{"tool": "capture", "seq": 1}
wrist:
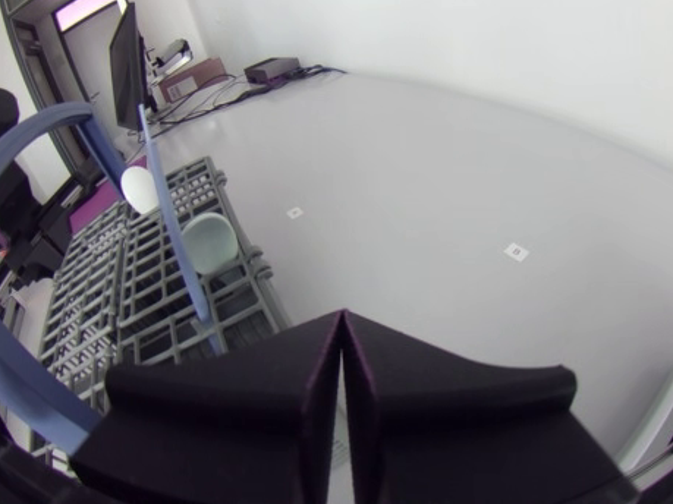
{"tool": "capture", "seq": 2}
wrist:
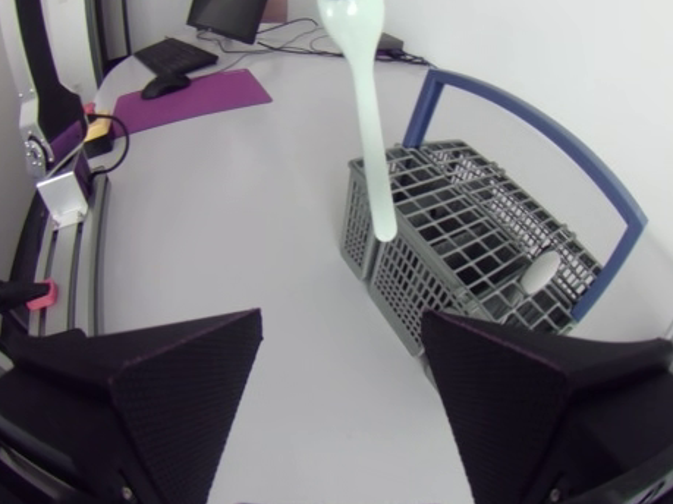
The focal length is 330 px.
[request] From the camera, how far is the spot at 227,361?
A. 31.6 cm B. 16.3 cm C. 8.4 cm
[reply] C.
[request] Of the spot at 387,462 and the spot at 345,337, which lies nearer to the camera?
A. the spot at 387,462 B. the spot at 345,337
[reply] A.
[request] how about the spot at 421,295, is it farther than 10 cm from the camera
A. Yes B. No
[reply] A.
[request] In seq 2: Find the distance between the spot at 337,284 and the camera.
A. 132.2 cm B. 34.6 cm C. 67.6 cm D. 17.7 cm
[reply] B.
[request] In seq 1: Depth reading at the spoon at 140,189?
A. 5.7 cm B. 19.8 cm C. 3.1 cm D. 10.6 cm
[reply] B.
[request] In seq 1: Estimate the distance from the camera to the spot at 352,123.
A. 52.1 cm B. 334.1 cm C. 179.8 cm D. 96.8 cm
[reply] A.
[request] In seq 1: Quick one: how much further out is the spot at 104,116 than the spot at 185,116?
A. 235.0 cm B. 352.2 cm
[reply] A.
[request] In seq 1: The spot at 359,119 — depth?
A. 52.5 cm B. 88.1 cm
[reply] A.
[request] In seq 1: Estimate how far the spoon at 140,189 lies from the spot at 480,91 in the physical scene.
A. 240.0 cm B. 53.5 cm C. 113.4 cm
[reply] B.
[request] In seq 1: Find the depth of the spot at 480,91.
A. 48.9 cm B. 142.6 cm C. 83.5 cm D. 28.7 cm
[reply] A.
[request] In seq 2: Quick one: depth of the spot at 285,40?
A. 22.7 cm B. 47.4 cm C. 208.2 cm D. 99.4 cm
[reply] D.
